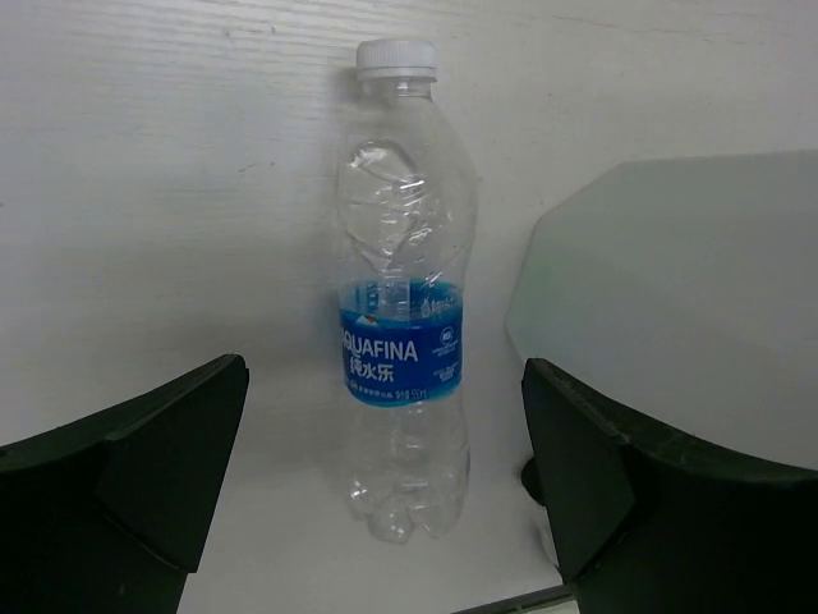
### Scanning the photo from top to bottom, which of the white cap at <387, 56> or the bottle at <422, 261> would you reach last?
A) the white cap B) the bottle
B

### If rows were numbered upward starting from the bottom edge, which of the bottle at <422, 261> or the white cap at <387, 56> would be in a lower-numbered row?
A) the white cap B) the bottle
B

